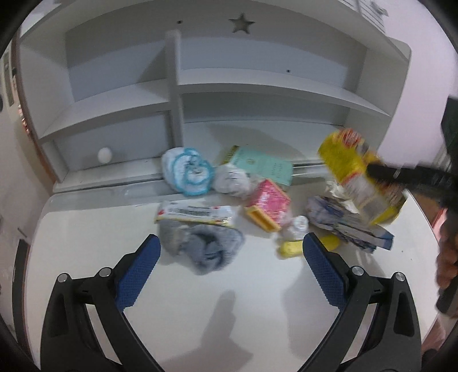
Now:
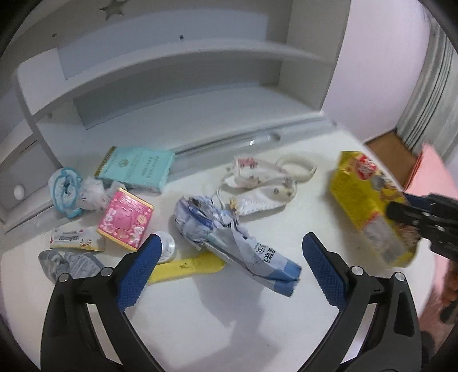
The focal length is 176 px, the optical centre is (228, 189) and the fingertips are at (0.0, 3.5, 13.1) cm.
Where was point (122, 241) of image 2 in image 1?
[272, 220]
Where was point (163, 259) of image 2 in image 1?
[299, 237]
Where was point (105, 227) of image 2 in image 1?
[261, 205]
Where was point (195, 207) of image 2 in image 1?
[327, 203]
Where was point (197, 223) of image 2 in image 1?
[329, 213]
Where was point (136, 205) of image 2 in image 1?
[280, 194]
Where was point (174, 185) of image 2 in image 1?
[295, 187]
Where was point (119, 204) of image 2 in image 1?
[270, 190]
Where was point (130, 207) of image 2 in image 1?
[277, 195]
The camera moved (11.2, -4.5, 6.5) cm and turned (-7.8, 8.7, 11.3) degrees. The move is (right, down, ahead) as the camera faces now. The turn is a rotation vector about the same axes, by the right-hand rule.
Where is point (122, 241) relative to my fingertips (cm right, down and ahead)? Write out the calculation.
Same point in image 1: (272, 220)
Lens distortion: too large to triangulate
Depth ≈ 12.6 cm
Right of the camera ≈ -9.1 cm
Down from the camera ≈ 4.5 cm
Offset = (right, down, depth) - fingertips = (-9.1, 4.5, 12.6) - (0.0, 3.5, 13.1) = (-9.1, 1.0, -0.5) cm
Between the fingers? no
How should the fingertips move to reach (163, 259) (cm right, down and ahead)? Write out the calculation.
Same point in image 1: (299, 237)
Lens distortion: too large to triangulate
Depth ≈ 13.2 cm
Right of the camera ≈ -5.5 cm
Down from the camera ≈ 5.9 cm
Offset = (right, down, depth) - fingertips = (-5.5, 5.9, 13.2) - (0.0, 3.5, 13.1) = (-5.5, 2.4, 0.1) cm
Between the fingers? no
